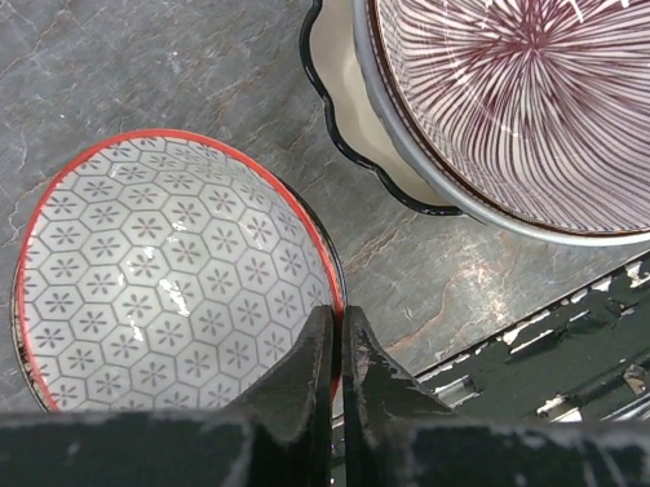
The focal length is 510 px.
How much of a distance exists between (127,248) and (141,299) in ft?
0.059

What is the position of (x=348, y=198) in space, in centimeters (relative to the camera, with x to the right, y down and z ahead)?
(1.1, -2.1, 23.1)

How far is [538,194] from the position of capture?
12.9 centimetres

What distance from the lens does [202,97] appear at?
230 millimetres

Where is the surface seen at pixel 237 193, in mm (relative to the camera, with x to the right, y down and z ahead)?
(-29, -17, 168)

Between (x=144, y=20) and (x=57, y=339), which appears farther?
(x=144, y=20)

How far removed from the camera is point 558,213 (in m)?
0.120

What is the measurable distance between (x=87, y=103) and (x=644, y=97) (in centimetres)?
22.0

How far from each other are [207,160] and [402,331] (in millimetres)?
120

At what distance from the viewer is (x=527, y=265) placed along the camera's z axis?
23.1 cm

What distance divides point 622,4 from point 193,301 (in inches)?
6.44

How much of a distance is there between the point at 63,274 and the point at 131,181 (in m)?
0.039

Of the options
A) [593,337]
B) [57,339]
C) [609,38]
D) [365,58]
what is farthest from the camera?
[593,337]

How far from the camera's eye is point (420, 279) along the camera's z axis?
0.231 metres

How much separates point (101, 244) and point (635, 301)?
0.231m

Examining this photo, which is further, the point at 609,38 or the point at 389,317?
the point at 389,317

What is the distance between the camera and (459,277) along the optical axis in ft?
0.758

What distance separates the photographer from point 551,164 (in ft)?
0.479

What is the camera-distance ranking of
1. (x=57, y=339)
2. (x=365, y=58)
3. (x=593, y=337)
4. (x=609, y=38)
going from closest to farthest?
(x=365, y=58) < (x=609, y=38) < (x=57, y=339) < (x=593, y=337)

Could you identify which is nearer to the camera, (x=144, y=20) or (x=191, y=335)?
(x=191, y=335)

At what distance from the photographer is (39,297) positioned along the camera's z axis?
0.563 feet

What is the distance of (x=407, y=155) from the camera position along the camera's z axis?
12.0cm

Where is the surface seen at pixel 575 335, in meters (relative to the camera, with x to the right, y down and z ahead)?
(0.118, 0.043, 0.230)
